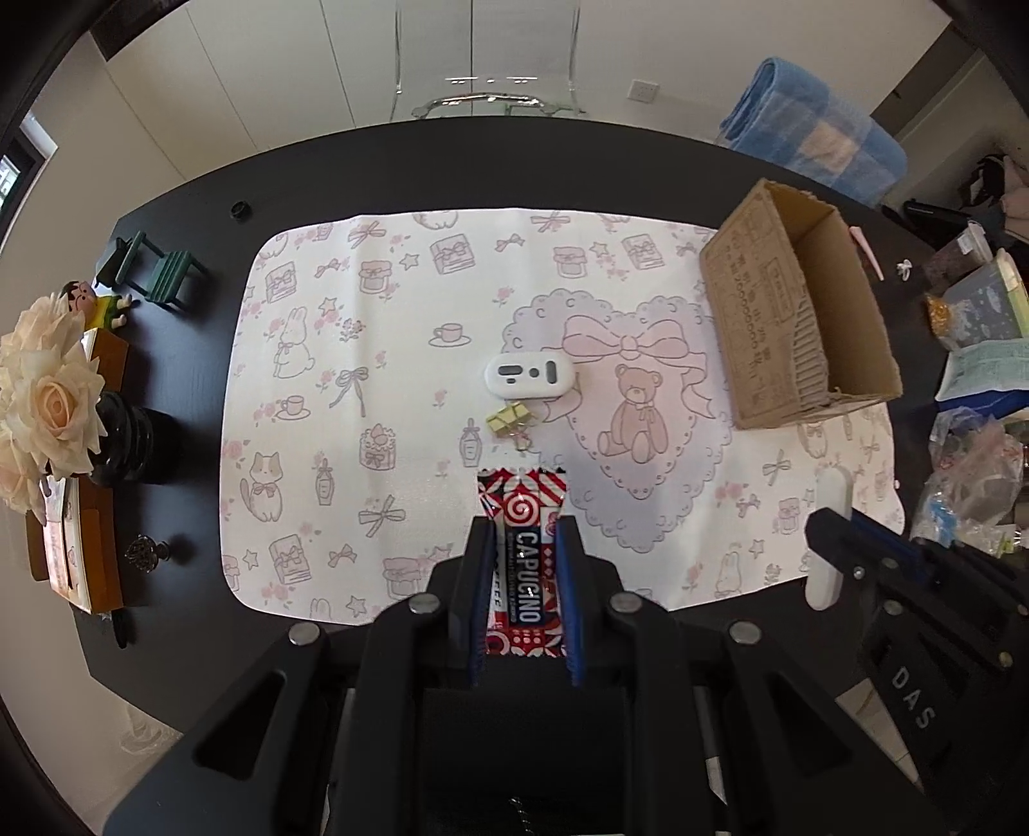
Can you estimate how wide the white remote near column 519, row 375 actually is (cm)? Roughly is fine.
About 4 cm.
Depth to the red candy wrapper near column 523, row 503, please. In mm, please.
The red candy wrapper near column 523, row 503 sits about 120 mm away.
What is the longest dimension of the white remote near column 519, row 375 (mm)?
Approximately 73 mm.
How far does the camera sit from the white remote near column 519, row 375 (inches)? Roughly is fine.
That's 12 in.
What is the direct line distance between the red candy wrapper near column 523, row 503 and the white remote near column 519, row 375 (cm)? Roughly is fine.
Looks like 21 cm.
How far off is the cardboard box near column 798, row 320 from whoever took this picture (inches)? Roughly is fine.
Depth: 9 in.
